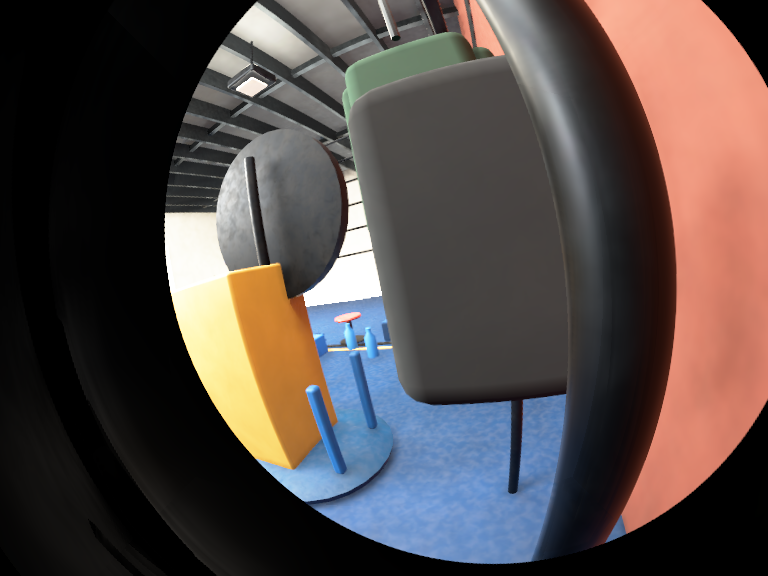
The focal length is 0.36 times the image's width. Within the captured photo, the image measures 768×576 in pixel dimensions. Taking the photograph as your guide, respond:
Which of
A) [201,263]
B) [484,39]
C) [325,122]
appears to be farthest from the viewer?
[201,263]

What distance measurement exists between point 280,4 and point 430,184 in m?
4.021

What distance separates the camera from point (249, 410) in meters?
1.314

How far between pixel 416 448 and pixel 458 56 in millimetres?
1830

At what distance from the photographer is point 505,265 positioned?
0.272 m

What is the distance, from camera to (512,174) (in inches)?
9.88

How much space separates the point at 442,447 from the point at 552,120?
5.729 feet

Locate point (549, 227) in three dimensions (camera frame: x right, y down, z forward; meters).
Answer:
(0.170, -0.062, 0.247)

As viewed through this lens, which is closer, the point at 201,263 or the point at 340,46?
the point at 340,46

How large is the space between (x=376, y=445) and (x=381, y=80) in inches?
67.11

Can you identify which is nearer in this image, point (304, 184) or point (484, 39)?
point (304, 184)

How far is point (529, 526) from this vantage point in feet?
2.442

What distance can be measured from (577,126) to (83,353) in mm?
178

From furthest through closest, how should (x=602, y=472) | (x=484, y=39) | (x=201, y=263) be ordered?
(x=201, y=263) → (x=484, y=39) → (x=602, y=472)

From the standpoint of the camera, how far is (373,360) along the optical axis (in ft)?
10.462

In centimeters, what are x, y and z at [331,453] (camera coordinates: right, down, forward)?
(-26.5, 83.4, 122.1)

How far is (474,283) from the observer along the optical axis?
0.941ft

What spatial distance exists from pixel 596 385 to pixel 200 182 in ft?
28.898

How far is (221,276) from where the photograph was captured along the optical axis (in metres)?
1.190

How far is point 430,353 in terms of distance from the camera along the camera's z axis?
319 mm

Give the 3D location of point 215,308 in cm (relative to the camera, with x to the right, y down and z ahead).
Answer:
(-86.4, 10.5, 125.0)

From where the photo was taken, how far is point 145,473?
0.045 m

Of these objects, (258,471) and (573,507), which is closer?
(258,471)
